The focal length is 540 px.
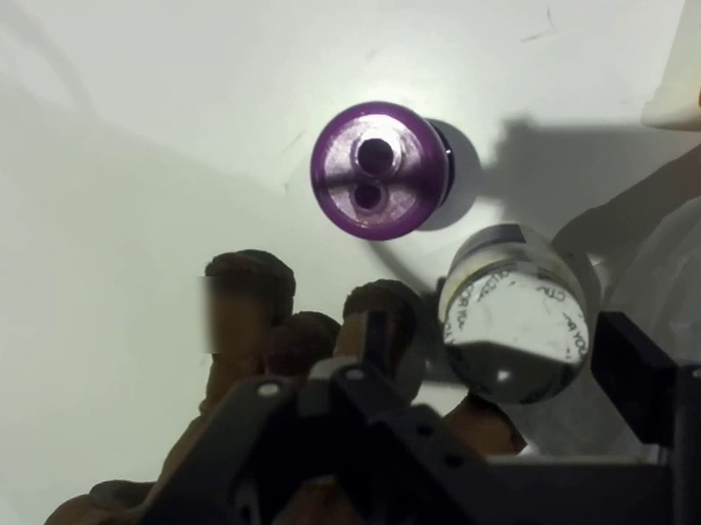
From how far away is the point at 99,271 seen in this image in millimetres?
277

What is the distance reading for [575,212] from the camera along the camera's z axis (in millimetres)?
213

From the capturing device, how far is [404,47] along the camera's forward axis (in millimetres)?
218

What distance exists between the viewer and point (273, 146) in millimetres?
241

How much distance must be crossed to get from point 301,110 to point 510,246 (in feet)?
0.390

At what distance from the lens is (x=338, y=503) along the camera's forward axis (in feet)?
0.601

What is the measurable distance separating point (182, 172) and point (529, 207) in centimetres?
15.7

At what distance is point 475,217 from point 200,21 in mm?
146

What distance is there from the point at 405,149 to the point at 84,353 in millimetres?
214

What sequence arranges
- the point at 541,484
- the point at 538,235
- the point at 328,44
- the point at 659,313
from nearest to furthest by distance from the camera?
the point at 541,484 < the point at 659,313 < the point at 538,235 < the point at 328,44

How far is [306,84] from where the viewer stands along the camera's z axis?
9.13 inches

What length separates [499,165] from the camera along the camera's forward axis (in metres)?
0.217

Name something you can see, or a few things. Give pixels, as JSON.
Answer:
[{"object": "clear jar", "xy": [515, 320]}]

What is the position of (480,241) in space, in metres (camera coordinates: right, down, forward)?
(0.045, -0.007, 0.183)

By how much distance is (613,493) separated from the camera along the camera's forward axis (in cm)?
8.5

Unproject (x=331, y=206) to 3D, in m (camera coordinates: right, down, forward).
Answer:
(-0.006, -0.018, 0.178)

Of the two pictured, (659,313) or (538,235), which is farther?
(538,235)

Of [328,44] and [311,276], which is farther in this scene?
[311,276]
